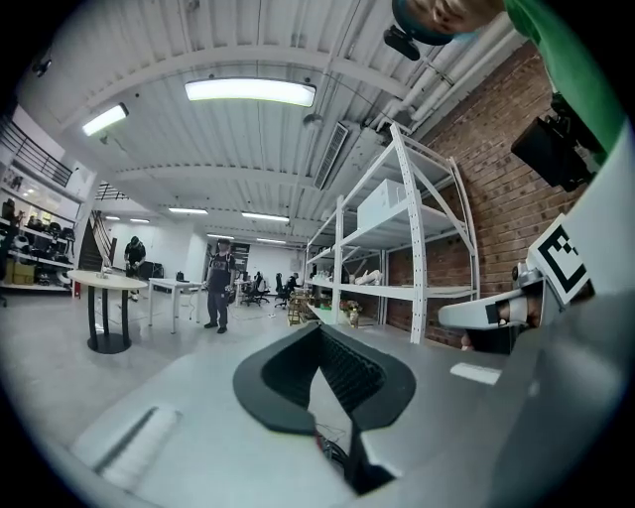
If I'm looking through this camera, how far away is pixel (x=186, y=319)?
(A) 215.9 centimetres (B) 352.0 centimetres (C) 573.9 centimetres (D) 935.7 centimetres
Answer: A
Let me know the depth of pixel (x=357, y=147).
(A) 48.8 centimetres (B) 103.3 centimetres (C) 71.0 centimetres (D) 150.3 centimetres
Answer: D
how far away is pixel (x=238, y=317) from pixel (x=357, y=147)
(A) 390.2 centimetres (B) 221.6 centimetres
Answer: A
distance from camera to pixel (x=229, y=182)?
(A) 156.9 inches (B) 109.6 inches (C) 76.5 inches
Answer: B
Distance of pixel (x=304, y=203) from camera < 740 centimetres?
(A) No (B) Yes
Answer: B
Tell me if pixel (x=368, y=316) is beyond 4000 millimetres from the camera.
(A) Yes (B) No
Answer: B
